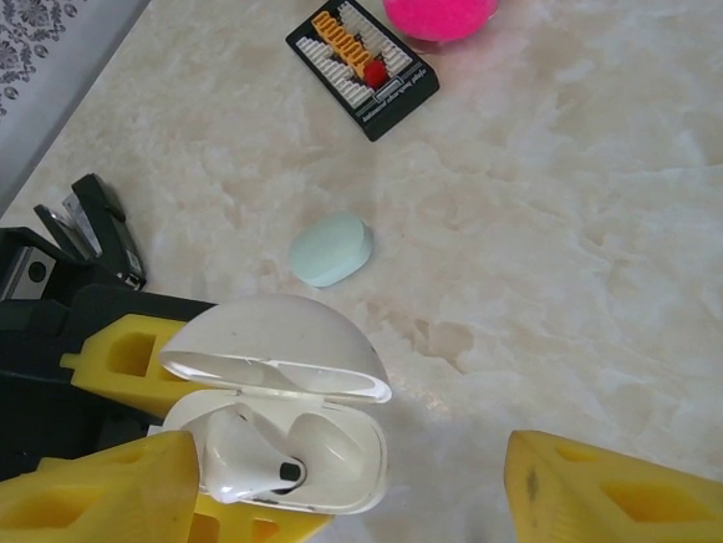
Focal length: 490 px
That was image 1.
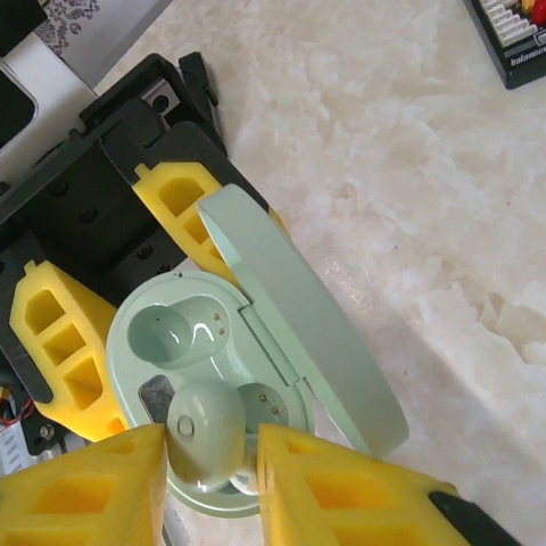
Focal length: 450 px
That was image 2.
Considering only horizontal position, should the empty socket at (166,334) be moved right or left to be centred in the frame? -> right
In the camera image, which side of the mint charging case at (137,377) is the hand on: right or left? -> right
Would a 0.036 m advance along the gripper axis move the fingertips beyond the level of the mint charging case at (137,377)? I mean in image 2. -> yes
